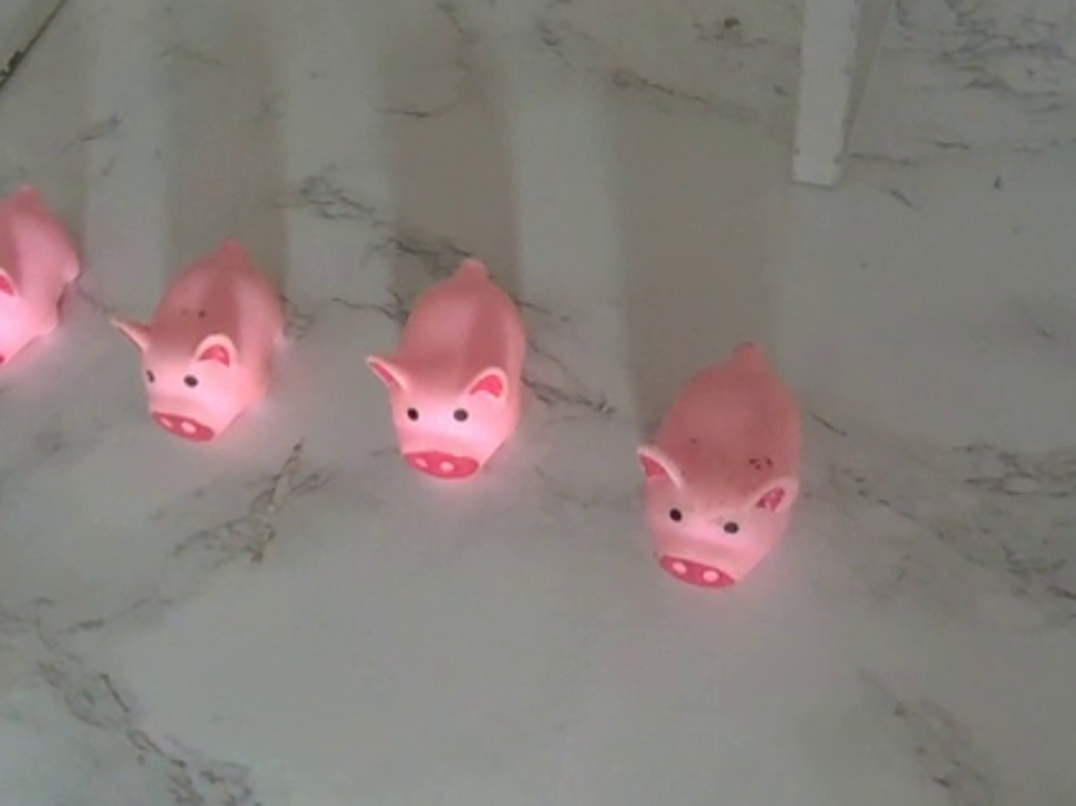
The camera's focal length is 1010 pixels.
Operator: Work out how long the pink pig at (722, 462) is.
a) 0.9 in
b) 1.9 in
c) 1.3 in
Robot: b)
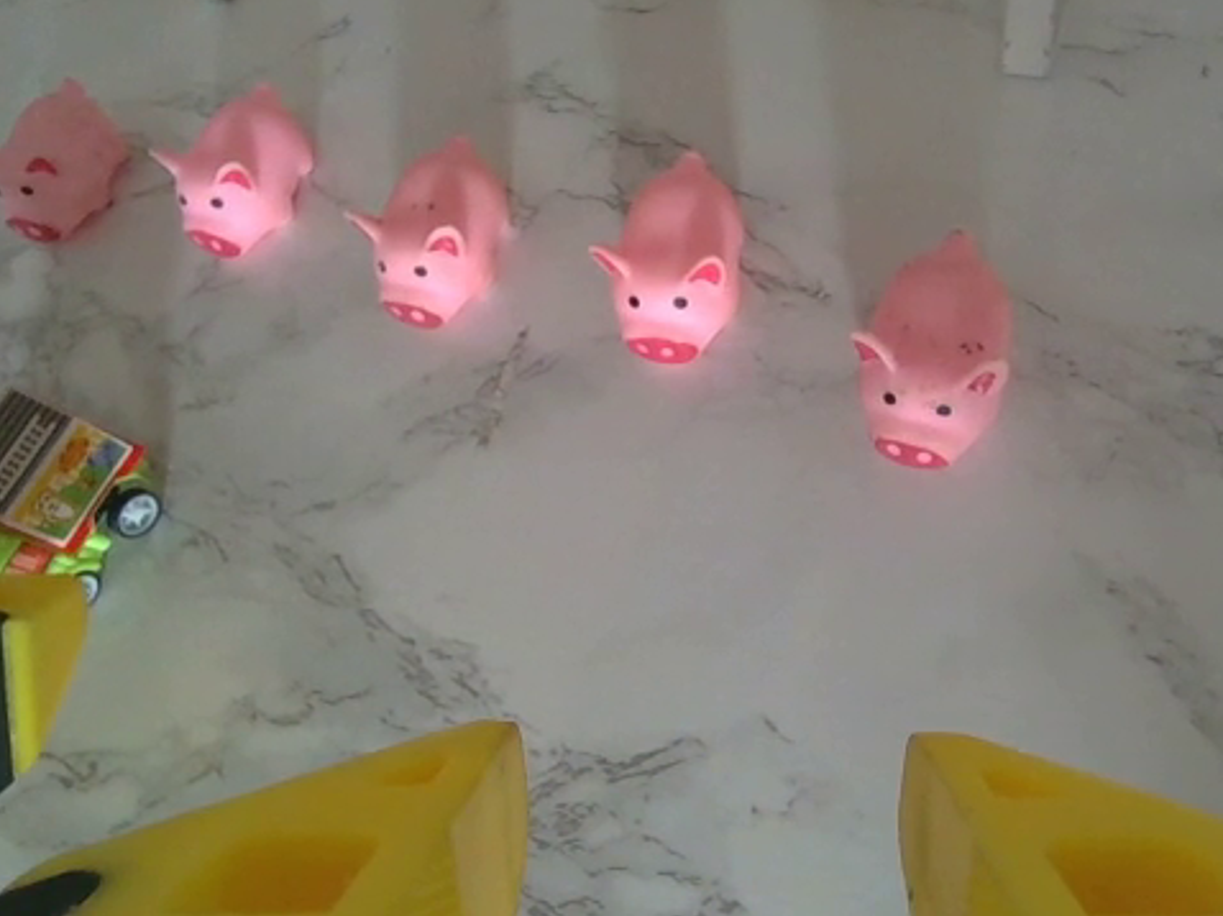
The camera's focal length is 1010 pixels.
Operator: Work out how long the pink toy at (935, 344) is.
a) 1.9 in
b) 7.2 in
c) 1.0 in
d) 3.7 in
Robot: a)
